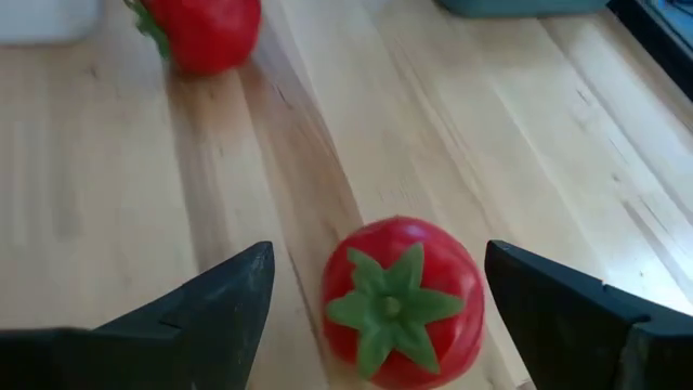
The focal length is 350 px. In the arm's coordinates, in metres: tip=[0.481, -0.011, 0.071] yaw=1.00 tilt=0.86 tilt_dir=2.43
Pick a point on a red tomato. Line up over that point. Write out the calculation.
Red tomato: at (386, 237)
Going straight down, the gripper lands at: (376, 269)
Gap right in the image ≈ 0.005 m
Gap up in the image ≈ 0.013 m
Image right, in the arm's axes = (cos(yaw), sin(yaw)) = (cos(1.00), sin(1.00)) = (0.540, 0.841)
Image up, in the arm's axes = (-sin(yaw), cos(yaw)) = (-0.841, 0.540)
Move = gap right × image right + gap up × image up = 0.005 × (0.540, 0.841) + 0.013 × (-0.841, 0.540) = (-0.008, 0.011) m
New position = tip + move = (0.481, -0.011) + (-0.008, 0.011) = (0.473, 0.000) m
Distance to move = √((-0.008)² + 0.011²) = 0.014 m
Lined up already (within 0.02 m)? 0.014 < 0.02, so yes
